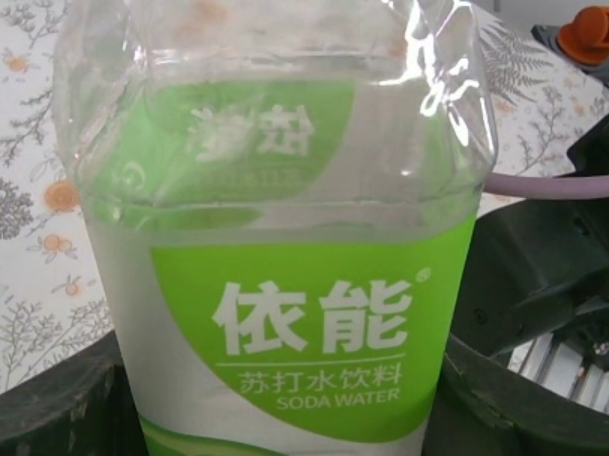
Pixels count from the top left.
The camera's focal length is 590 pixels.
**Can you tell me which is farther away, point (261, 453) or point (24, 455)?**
point (261, 453)

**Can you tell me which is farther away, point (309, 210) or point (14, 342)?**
point (14, 342)

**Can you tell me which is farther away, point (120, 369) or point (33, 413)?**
point (120, 369)

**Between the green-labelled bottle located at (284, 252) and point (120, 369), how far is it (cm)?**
4.4 centimeters

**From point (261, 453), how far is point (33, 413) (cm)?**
3.5 centimeters

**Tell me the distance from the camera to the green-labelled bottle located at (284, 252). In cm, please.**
7.2 centimeters

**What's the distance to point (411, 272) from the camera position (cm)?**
7.6 centimeters

